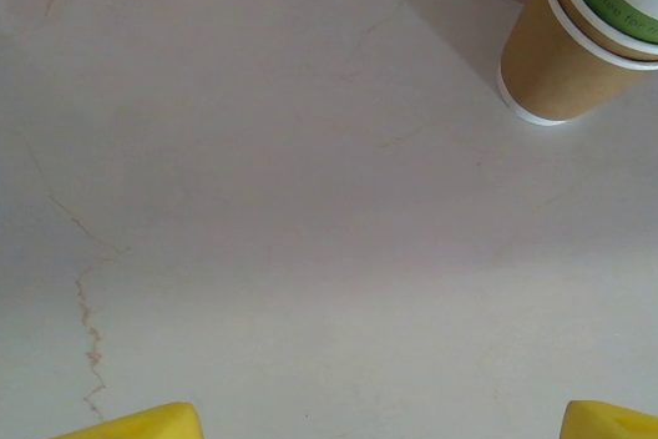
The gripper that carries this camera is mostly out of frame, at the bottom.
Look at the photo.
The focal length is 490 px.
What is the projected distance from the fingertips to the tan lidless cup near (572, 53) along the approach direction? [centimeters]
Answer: 17.4 centimeters
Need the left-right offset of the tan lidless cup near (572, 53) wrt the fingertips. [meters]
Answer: 0.090 meters to the right
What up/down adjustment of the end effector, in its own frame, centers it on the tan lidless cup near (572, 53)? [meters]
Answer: 0.054 meters up
